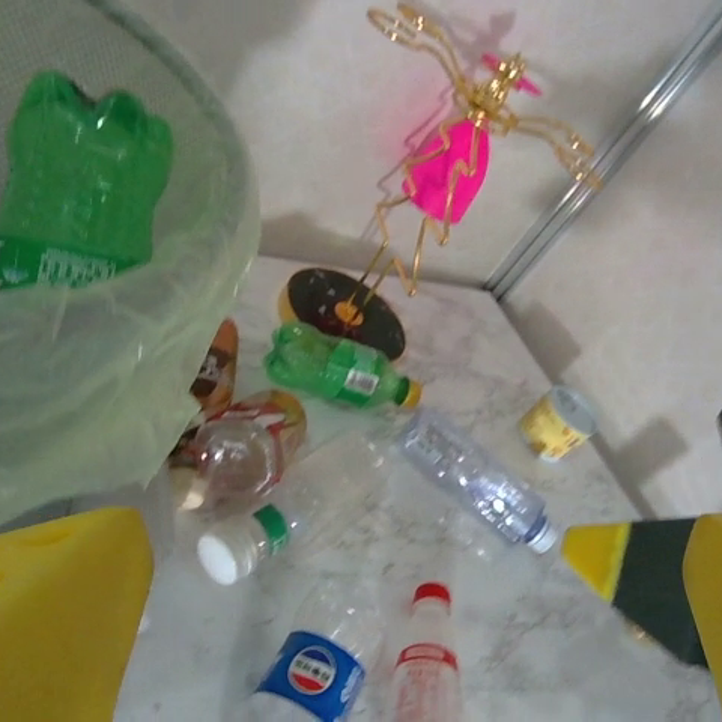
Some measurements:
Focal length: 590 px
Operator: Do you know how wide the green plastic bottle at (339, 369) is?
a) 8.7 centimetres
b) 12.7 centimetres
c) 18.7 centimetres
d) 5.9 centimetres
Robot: d)
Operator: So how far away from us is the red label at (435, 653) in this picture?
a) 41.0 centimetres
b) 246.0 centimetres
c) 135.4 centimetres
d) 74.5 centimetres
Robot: a)
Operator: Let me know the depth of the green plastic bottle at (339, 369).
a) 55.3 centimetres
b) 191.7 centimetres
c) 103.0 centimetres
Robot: a)
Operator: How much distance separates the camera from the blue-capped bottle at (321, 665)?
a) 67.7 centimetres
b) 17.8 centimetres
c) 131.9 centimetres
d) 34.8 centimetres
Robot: d)
